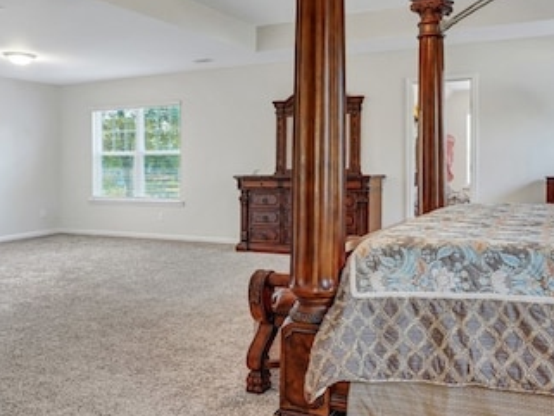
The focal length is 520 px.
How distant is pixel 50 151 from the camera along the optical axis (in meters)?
8.64

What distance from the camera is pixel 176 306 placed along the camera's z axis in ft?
13.3

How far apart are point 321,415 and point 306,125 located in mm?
1008

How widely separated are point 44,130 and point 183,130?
8.05 ft

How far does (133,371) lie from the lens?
284 centimetres

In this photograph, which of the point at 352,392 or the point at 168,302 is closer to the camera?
the point at 352,392

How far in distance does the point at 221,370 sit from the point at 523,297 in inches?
67.0

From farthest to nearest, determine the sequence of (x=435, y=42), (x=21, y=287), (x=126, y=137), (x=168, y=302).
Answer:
(x=126, y=137), (x=21, y=287), (x=168, y=302), (x=435, y=42)

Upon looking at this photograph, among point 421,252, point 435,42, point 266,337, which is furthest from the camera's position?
point 435,42

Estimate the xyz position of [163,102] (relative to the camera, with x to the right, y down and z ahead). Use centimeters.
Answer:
(-155, -151, 759)

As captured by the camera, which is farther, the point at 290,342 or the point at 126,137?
the point at 126,137

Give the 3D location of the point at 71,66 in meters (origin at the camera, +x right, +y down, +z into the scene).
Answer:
(-2.53, -1.83, 6.98)

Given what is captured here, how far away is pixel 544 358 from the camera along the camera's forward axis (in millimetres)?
1494

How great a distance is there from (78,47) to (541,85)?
487 cm

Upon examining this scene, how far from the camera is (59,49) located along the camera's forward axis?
5.93 meters

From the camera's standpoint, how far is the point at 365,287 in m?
1.75

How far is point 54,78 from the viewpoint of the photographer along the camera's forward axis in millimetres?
7944

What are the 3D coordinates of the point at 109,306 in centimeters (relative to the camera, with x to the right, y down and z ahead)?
(-118, 70, 417)

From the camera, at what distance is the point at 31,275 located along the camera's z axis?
5.50m

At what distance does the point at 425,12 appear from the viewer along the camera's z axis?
10.2ft

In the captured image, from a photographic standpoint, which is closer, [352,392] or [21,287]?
[352,392]

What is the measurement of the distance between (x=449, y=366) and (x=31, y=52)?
5.97 meters

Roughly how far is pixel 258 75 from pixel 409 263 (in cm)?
540
